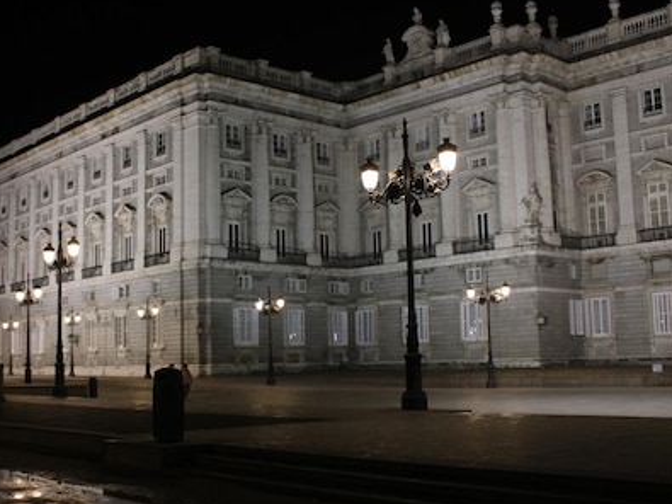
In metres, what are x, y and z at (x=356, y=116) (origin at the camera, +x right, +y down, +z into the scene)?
(1.38, -9.26, 63.77)

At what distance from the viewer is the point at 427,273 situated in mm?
56923

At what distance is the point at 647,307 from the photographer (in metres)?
50.8

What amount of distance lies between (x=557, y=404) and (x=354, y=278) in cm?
3823

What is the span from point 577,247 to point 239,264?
1995 cm

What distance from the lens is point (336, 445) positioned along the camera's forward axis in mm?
14075

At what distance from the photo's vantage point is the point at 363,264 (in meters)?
62.4

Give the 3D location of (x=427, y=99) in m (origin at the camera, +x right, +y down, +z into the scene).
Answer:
(5.70, -9.50, 58.48)

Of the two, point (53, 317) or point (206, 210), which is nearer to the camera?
point (206, 210)

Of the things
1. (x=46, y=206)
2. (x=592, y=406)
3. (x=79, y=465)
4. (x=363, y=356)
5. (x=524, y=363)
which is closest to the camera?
(x=79, y=465)

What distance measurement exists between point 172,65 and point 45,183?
67.8 ft

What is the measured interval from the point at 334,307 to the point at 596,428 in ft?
150

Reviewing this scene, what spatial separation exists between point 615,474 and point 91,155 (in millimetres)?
62628

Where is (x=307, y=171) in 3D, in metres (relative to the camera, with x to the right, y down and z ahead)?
(-1.94, -5.40, 61.93)

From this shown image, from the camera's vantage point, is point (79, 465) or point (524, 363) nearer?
point (79, 465)

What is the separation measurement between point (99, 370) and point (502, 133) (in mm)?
30952

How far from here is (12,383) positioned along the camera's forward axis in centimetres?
4983

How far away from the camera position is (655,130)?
52.1m

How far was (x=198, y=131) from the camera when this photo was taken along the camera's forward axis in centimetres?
5697

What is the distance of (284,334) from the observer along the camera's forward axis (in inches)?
2314

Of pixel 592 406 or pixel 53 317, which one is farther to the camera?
pixel 53 317

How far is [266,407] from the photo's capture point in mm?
25347

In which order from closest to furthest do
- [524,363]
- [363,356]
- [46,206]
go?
1. [524,363]
2. [363,356]
3. [46,206]
